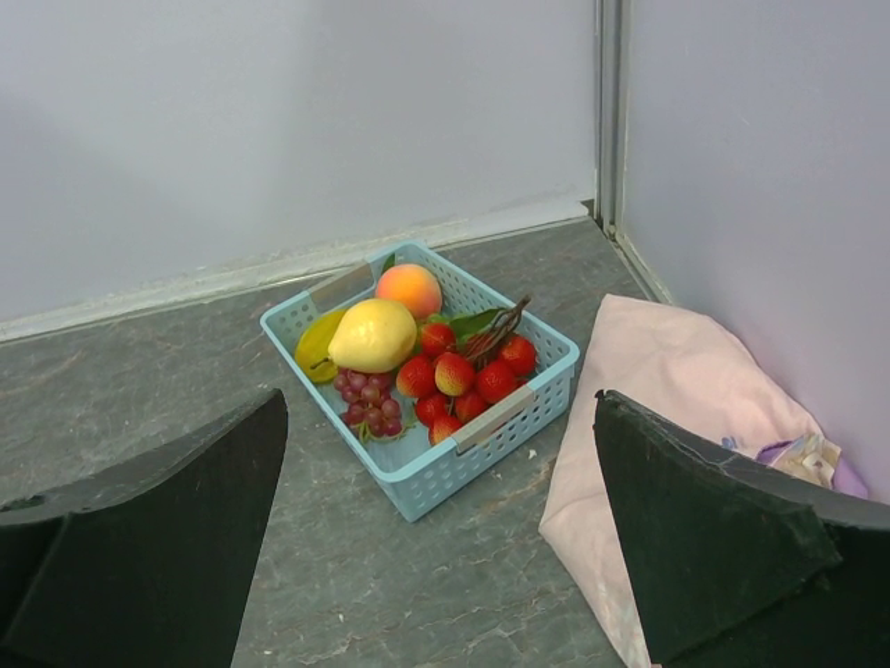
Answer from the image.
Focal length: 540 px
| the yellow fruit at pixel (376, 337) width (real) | 8 centimetres |
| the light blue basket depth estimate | 43 centimetres |
